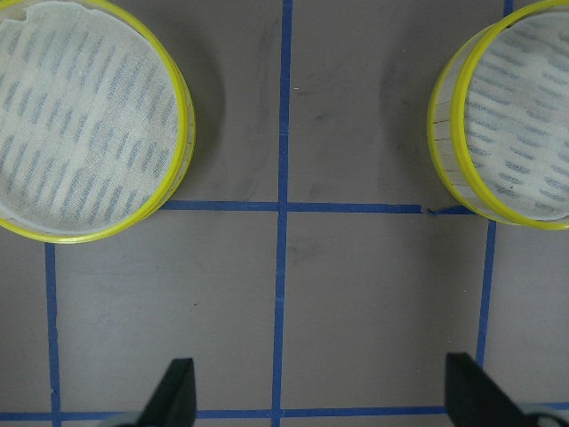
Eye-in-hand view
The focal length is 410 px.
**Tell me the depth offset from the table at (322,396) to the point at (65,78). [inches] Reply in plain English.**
Approximately -3 inches.

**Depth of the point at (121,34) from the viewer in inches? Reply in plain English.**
That's 15 inches.

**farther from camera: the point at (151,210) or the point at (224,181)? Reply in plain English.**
That would be the point at (224,181).

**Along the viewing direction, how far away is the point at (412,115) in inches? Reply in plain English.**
Estimated at 17 inches.

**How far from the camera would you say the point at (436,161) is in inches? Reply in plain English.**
17 inches, roughly.

